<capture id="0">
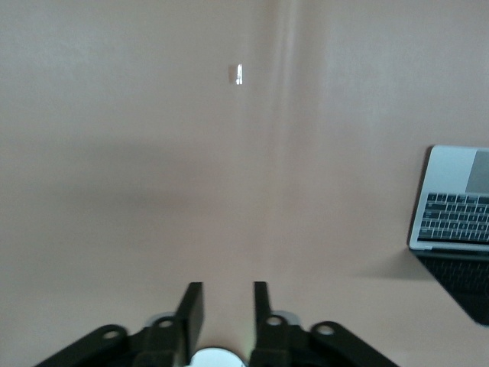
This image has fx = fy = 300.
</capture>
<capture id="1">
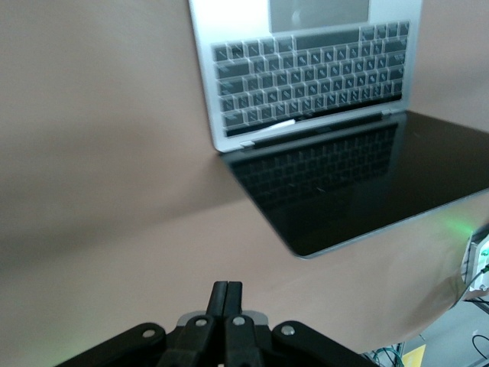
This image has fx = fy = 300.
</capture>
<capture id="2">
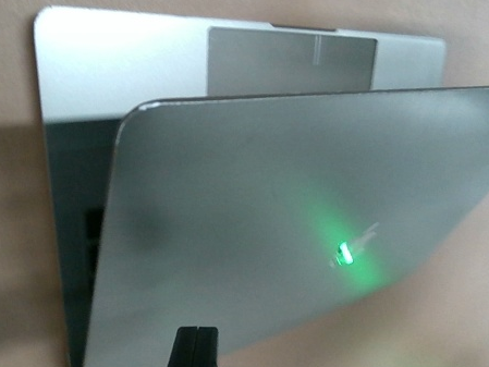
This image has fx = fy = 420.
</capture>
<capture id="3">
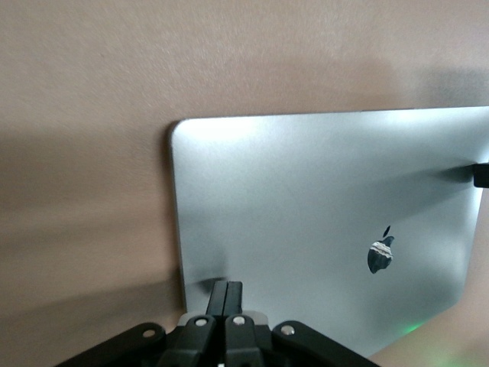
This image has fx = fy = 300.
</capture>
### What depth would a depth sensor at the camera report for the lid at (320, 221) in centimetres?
19.7 cm

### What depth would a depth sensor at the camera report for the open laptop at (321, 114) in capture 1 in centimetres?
39.9 cm

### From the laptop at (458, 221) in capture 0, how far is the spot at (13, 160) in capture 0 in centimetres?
88.3 cm

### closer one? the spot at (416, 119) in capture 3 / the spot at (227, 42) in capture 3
The spot at (227, 42) in capture 3

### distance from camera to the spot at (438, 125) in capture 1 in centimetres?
37.8 cm

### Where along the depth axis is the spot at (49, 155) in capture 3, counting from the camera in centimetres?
12.2 cm

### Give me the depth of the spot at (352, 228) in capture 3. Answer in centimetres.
21.4 cm

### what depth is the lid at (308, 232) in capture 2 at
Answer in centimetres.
26.3 cm

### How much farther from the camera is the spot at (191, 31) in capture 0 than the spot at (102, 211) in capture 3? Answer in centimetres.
36.5 cm

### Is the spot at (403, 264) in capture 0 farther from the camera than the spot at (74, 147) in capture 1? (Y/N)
Y

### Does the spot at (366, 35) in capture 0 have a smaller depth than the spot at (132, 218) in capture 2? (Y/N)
N

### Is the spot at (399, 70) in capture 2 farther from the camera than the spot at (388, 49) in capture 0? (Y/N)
N

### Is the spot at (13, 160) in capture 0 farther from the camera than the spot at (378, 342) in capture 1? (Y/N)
N

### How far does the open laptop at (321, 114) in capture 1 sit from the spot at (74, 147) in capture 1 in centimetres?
30.2 cm

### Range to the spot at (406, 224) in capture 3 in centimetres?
24.5 cm

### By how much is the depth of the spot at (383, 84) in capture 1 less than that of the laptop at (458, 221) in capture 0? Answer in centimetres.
16.8 cm

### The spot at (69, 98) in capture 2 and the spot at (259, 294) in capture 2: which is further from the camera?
The spot at (259, 294) in capture 2

